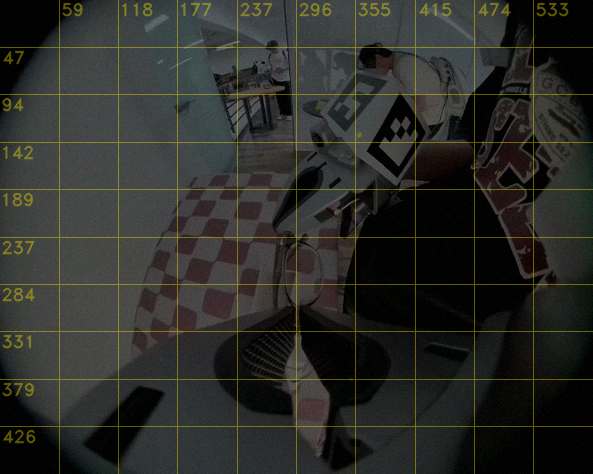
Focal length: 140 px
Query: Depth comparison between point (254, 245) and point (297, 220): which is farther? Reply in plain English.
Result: Depth comparison of point (254, 245) and point (297, 220): the farther is point (254, 245).
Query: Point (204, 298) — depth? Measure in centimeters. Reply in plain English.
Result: Point (204, 298) is at a depth of 30.1 cm.
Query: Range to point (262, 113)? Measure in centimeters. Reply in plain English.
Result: The camera depth at point (262, 113) is 234.8 cm.
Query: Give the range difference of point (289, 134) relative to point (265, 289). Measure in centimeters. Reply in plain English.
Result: Point (289, 134) is more remote from the camera than point (265, 289) by 194.1 cm.
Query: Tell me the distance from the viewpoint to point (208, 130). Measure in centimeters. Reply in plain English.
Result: Point (208, 130) sits 111.7 cm from the camera.
